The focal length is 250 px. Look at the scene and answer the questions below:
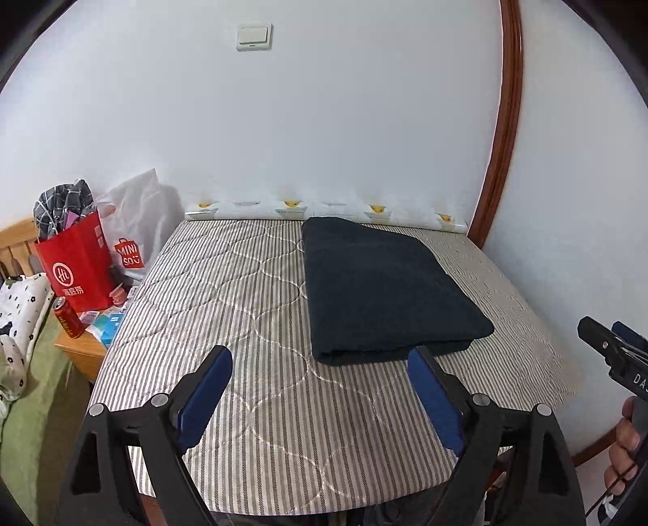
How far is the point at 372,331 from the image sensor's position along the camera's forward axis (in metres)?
0.289

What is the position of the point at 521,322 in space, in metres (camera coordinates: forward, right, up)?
(0.391, 0.419, -0.090)

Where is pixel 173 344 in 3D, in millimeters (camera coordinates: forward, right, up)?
(302, -209, -93)

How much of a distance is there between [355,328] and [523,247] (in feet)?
2.170

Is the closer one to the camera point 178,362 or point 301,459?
point 301,459

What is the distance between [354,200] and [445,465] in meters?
0.650

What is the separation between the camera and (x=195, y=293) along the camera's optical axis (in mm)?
391

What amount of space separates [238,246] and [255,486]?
454 millimetres

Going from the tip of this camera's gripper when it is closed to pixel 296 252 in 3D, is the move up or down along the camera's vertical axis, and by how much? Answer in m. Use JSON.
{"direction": "up", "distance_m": 0.091}

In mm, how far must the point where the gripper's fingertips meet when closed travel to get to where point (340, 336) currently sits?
159

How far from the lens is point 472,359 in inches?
12.66

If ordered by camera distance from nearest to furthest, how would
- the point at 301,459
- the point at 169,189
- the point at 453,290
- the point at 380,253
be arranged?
the point at 301,459, the point at 453,290, the point at 380,253, the point at 169,189

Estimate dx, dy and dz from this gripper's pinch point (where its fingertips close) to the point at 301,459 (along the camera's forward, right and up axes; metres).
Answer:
(0.077, -0.019, -0.151)

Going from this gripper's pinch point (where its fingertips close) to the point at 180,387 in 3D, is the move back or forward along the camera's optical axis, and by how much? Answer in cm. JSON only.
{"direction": "back", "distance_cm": 5.5}

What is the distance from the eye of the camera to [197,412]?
7.1 centimetres

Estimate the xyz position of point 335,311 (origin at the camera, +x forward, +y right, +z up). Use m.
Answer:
(0.312, 0.018, -0.040)

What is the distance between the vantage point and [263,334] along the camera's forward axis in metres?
0.340

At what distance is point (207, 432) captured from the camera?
0.216 m

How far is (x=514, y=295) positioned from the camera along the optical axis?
0.455 meters

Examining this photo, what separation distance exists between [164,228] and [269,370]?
1.700 feet

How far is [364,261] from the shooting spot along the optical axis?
1.281 feet

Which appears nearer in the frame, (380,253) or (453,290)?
(453,290)

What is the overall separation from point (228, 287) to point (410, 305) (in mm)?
294

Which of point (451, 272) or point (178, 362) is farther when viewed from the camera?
point (451, 272)

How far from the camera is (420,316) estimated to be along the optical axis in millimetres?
314

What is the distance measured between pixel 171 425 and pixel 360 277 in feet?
1.054

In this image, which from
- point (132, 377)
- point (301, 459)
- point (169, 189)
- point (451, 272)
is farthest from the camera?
point (169, 189)
